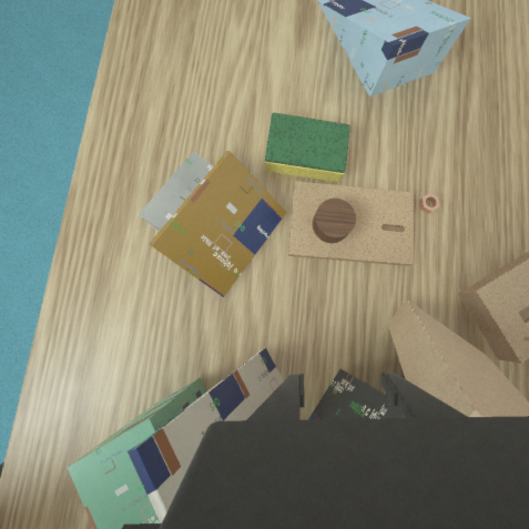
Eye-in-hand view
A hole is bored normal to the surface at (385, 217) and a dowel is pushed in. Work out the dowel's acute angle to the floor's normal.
1 deg
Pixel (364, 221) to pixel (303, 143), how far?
11 centimetres
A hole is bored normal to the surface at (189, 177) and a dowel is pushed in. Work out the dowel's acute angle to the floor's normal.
0 deg
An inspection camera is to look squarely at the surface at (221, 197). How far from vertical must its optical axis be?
41 deg
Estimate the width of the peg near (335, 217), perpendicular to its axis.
4 centimetres
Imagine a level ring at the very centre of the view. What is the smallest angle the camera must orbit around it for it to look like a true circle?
9 deg
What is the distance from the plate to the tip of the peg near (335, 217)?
3 centimetres
